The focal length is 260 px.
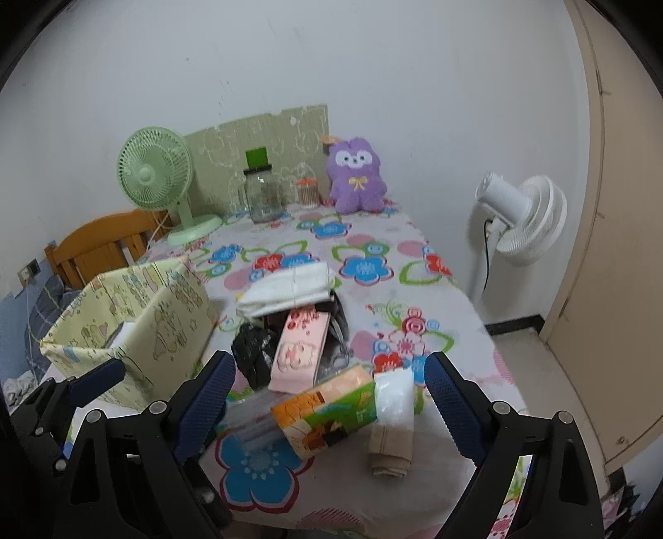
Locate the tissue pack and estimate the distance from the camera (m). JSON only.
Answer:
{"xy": [327, 410], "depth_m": 0.153}

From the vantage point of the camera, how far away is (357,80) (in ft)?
1.737

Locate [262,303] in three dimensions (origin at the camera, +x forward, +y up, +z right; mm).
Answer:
(223, -17, -59)

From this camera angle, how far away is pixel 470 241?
0.800 m

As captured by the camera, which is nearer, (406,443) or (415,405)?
(406,443)

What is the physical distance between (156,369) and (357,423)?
0.179 meters

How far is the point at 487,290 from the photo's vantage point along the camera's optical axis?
944mm

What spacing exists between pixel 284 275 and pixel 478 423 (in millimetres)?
218

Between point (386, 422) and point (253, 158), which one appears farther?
point (253, 158)

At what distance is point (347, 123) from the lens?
0.604 metres

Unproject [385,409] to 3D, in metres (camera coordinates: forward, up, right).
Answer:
(0.182, -0.099, 0.045)

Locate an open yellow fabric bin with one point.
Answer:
(137,319)

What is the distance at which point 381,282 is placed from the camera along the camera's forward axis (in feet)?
1.152

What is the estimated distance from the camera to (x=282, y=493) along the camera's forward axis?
0.140 m

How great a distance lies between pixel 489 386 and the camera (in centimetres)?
19.3

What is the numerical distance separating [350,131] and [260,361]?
64.5cm

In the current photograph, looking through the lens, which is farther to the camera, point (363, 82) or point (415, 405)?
point (363, 82)

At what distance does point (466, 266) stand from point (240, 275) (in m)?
0.799

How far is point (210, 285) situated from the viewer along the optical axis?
400 millimetres
